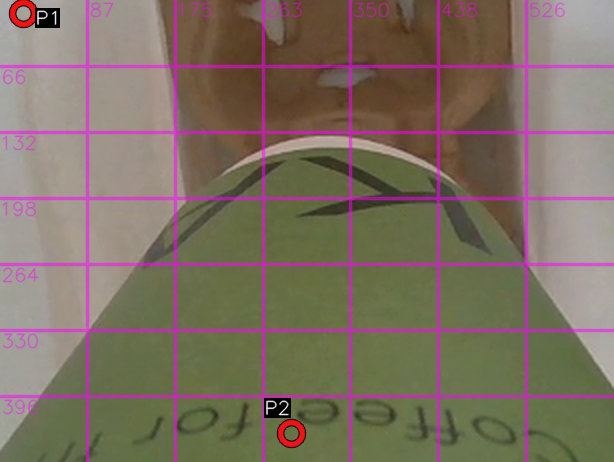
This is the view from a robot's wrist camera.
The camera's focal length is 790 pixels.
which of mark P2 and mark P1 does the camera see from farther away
mark P1

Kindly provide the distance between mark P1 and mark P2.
11.2 inches

